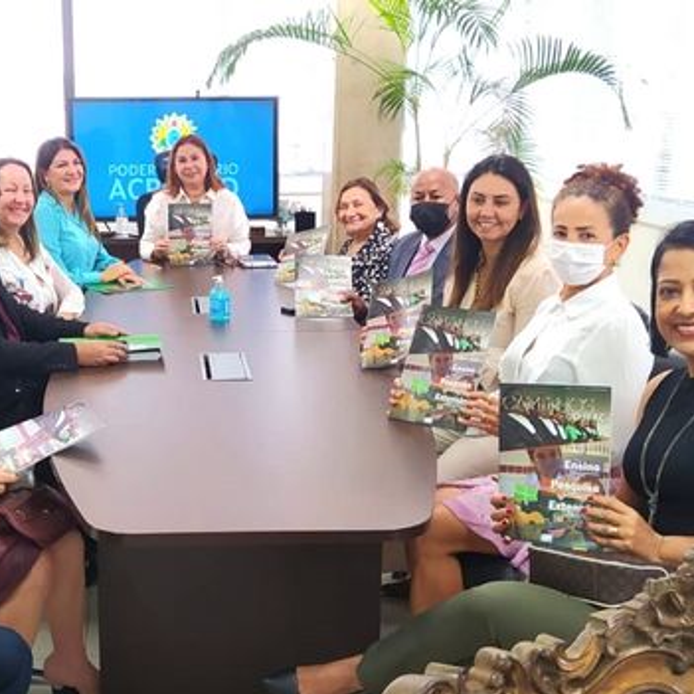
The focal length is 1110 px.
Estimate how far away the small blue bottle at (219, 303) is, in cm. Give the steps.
Edges: (219, 275), (219, 326)
True size: about 17.5 cm
Size in pixels = 326 - 275 = 51 px
Distance from the camera = focal length * true size / size in pixels = 1110 * 17.5 / 51 = 380.9 cm
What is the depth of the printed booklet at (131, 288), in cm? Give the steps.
Edges: (85, 289), (165, 282)
True size: about 33.0 cm
Size in pixels = sqrt((165 - 85)^2 + (289 - 282)^2) = 80 px
Distance from the camera = focal length * true size / size in pixels = 1110 * 33.0 / 80 = 457.9 cm
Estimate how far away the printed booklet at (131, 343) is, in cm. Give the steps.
Edges: (60, 341), (161, 341)
True size: about 28.7 cm
Size in pixels = 161 - 60 = 101 px
Distance from the camera = focal length * true size / size in pixels = 1110 * 28.7 / 101 = 315.4 cm
